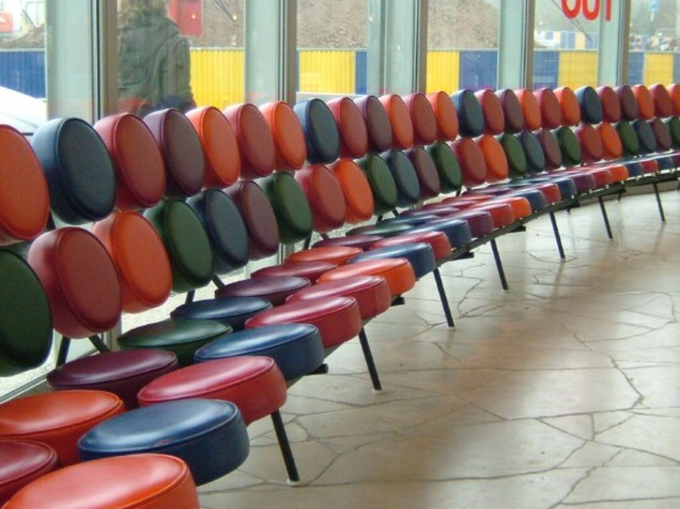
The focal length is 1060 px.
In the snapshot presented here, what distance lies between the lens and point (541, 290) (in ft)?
19.2

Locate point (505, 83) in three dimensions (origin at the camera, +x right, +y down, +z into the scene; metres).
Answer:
(1.39, -1.44, 8.88)

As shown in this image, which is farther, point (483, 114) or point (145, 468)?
point (483, 114)

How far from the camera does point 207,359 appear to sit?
2.87 metres

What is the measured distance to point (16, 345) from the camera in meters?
2.73

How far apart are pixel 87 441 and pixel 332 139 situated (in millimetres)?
3003

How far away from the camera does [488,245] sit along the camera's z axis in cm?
737

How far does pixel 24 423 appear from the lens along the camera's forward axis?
2.37 m

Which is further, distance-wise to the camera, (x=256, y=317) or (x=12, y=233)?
(x=256, y=317)

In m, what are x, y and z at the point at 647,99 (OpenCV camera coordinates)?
(2.54, -1.28, 8.78)

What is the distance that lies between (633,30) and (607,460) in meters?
7.72

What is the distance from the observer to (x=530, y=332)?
4.91 m

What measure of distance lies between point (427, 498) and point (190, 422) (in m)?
1.01

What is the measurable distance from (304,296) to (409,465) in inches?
26.4

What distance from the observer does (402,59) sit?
726cm

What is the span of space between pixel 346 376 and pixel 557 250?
3.28 meters

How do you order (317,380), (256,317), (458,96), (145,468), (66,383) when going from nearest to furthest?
(145,468), (66,383), (256,317), (317,380), (458,96)

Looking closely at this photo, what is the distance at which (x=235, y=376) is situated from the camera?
2.57 m

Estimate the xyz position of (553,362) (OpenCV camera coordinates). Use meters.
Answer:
(0.88, 0.45, 4.39)

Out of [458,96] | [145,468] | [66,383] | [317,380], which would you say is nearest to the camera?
[145,468]

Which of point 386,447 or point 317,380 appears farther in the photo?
point 317,380

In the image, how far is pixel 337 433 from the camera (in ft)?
11.6

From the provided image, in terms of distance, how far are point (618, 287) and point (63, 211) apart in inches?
144
